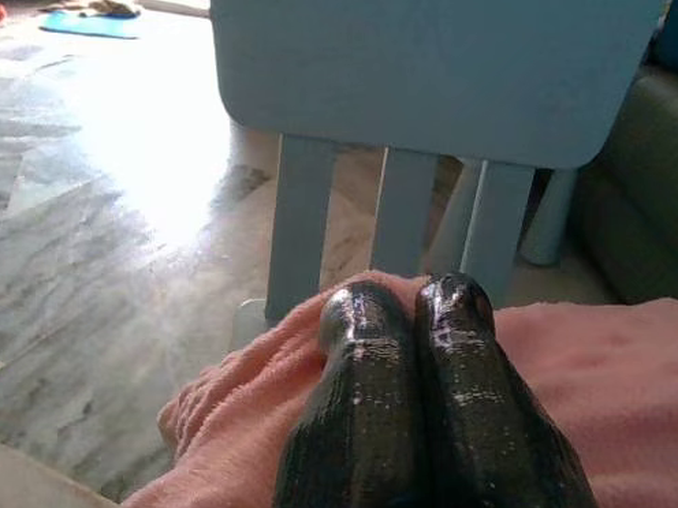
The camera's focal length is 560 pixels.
Prompt: What is the distance between the camera and pixel (310, 403)? Give it in cm. Number only.
Response: 7

Prompt: Work out how far pixel (310, 403) is from pixel (562, 118). Give it in cm. Number only.
Response: 47

Prompt: depth from camera for pixel (213, 23)
Give it in cm. Number only.
Response: 43

Prompt: At what distance from the camera does pixel (130, 249) appear? Give it in cm. Number only.
Response: 109

